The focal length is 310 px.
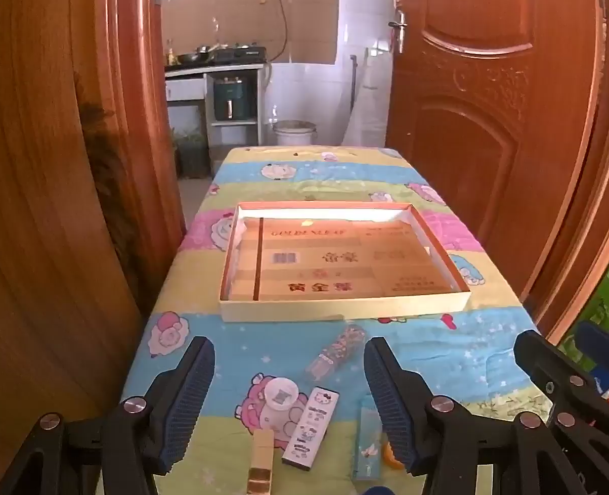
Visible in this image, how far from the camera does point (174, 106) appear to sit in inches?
73.25

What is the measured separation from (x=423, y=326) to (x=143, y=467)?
0.338 meters

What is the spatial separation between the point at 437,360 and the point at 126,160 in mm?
414

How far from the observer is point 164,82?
370 mm

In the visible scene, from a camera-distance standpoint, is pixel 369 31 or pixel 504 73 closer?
pixel 504 73

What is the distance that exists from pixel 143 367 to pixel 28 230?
0.601 ft

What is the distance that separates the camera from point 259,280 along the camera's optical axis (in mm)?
383

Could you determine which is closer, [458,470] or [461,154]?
[458,470]

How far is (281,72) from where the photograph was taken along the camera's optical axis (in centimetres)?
203.5

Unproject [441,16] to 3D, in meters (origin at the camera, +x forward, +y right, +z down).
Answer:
(0.731, 0.453, -0.753)

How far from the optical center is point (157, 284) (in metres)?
0.406

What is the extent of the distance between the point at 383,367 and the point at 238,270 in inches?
13.06

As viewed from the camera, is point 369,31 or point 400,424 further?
point 369,31

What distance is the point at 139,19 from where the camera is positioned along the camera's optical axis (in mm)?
259

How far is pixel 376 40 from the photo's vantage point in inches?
76.29

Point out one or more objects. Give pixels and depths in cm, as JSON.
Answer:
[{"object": "white round jar", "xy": [278, 395], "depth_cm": 26.3}, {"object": "gold box", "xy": [261, 466], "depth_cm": 20.3}, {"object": "teal box", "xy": [367, 441], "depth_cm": 22.0}, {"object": "striped cartoon cloth", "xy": [448, 355], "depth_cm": 30.2}, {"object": "shallow cardboard tray", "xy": [338, 307], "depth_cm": 33.2}, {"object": "cartoon-cat box", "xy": [311, 426], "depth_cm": 23.2}]

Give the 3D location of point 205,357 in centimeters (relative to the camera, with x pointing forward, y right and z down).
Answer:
(10.3, -3.5, 3.9)

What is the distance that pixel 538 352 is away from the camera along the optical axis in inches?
4.13
